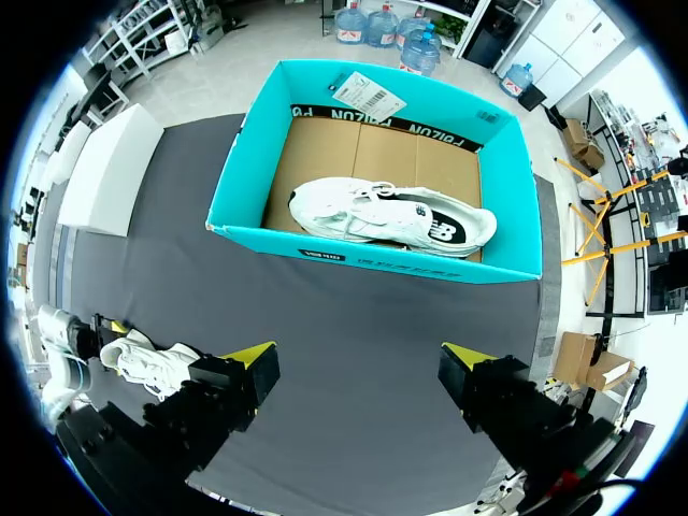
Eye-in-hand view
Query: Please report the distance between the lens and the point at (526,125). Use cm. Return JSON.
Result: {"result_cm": 143.5}
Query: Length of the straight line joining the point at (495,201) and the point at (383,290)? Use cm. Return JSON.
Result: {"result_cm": 25.6}
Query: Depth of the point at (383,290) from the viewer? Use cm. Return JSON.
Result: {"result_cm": 35.9}
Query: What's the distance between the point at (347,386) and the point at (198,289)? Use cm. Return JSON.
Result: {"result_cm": 31.3}
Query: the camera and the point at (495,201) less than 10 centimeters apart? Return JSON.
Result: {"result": false}
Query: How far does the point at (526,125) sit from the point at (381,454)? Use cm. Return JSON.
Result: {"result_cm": 259.0}
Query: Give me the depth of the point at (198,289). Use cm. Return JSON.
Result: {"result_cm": 32.9}
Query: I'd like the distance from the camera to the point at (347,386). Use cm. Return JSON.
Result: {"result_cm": 33.7}
